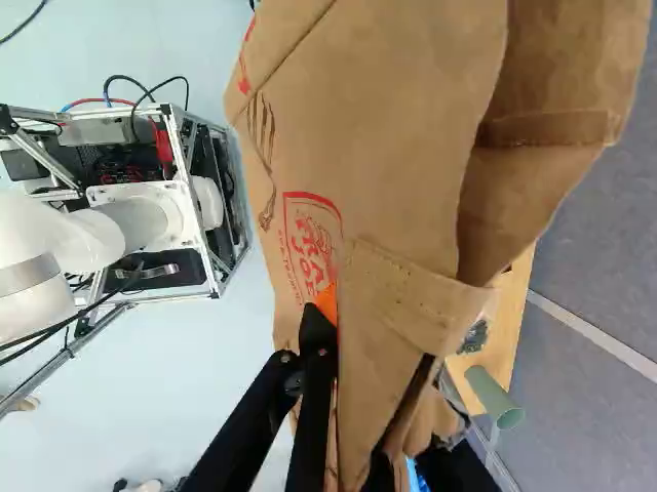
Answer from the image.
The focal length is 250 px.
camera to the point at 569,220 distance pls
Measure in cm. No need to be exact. 65
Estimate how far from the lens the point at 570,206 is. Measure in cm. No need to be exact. 65
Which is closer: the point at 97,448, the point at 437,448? point at 437,448
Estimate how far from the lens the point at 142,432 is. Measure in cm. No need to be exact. 165
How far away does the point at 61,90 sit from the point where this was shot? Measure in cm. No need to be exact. 97
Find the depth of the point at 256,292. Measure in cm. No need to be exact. 140
